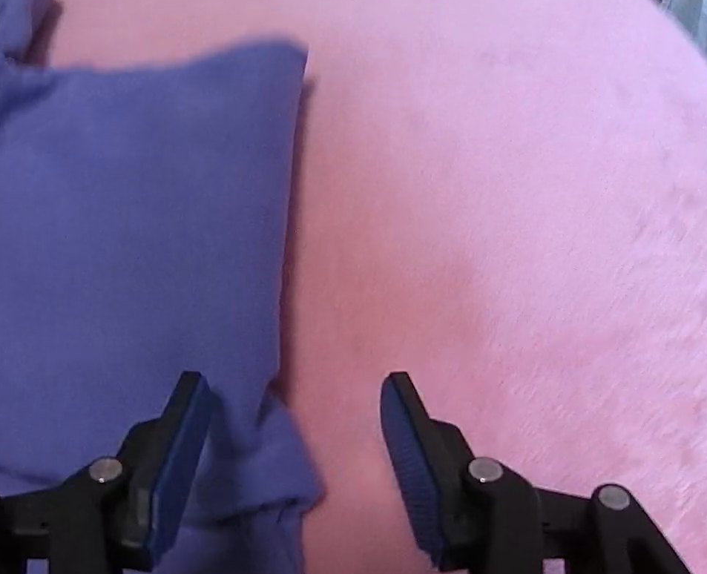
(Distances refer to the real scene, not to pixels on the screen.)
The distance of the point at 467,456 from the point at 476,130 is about 15 cm.
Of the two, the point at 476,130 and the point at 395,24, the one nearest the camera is the point at 476,130.
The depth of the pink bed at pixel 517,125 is 19 cm.
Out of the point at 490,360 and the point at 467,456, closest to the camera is the point at 467,456.
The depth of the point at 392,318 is 15 cm.
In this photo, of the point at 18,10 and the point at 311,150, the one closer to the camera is the point at 311,150.
